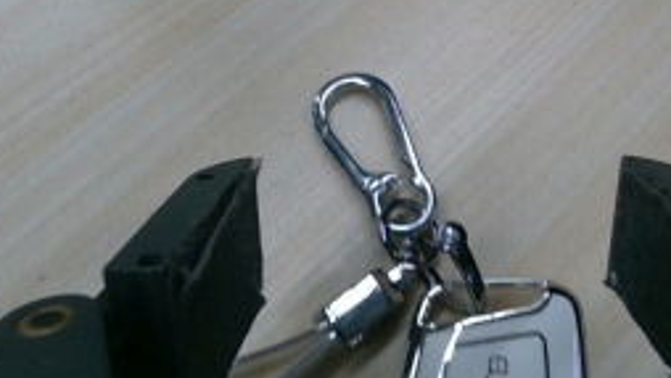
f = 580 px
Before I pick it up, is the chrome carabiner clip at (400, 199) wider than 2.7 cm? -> Nope
